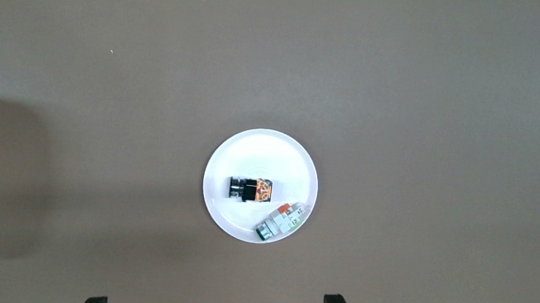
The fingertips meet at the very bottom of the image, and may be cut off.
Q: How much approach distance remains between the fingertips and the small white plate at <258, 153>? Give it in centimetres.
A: About 44 cm along the axis.
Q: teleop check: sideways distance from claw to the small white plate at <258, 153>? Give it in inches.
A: It comes to 2 in to the right.
